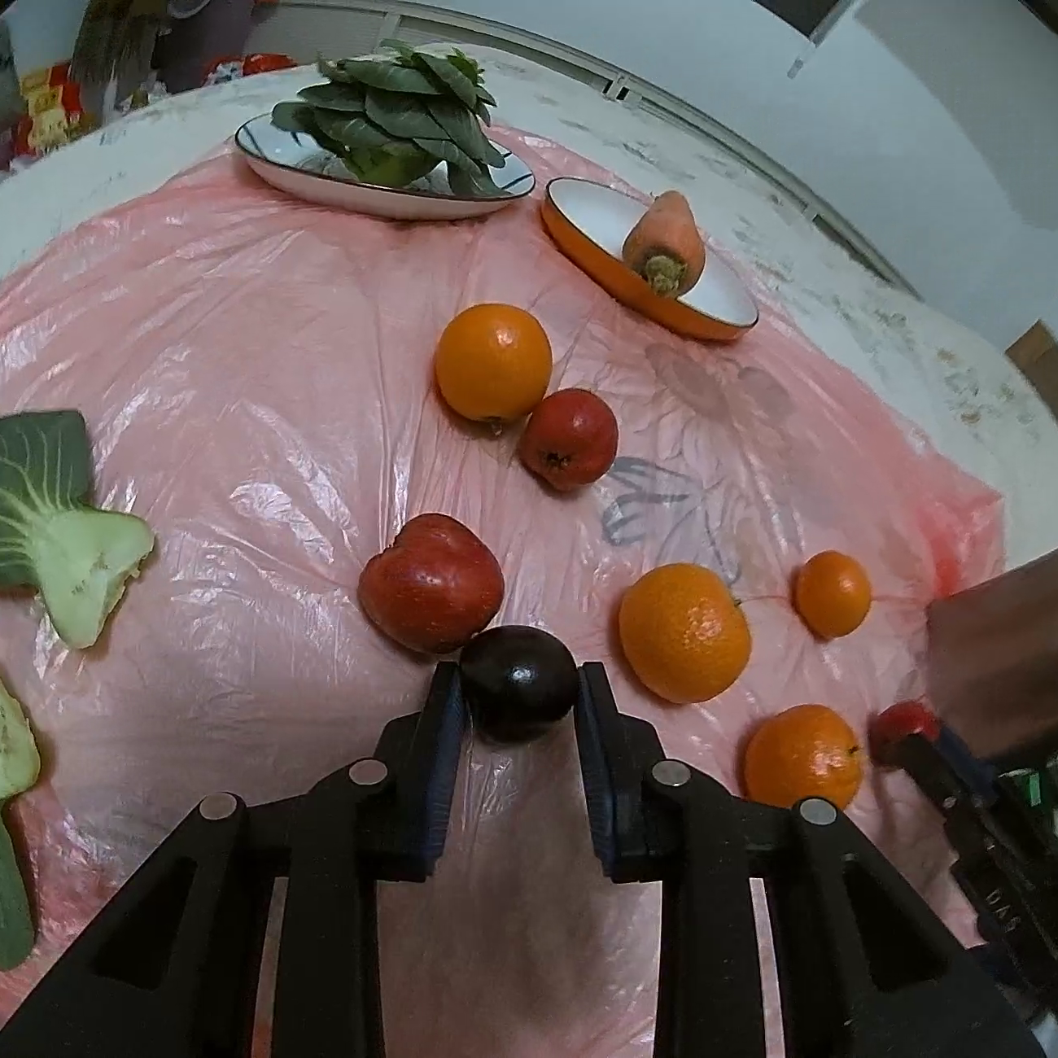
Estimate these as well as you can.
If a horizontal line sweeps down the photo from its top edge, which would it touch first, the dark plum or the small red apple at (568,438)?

the small red apple

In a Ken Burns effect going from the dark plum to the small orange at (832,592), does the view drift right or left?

right

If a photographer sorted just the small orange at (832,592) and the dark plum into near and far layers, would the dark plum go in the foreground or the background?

the foreground

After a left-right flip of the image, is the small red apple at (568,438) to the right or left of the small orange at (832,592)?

right

